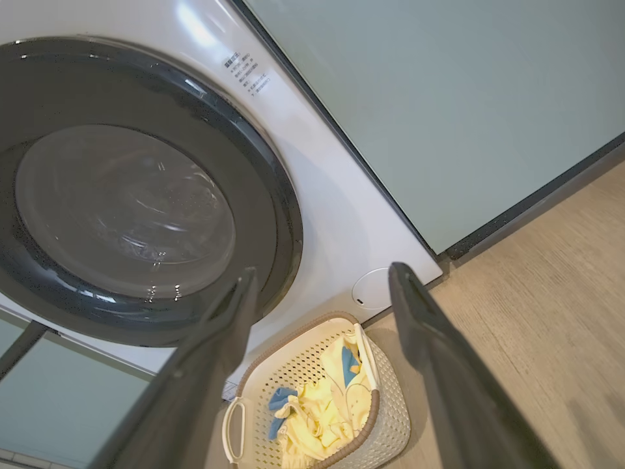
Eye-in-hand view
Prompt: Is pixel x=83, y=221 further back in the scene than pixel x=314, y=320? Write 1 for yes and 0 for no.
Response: 0

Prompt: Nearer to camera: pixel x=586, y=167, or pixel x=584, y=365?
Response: pixel x=584, y=365

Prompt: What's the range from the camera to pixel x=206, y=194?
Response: 45.9 cm

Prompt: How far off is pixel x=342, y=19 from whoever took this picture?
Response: 34.5 cm

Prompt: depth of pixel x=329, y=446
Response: 51.4 cm

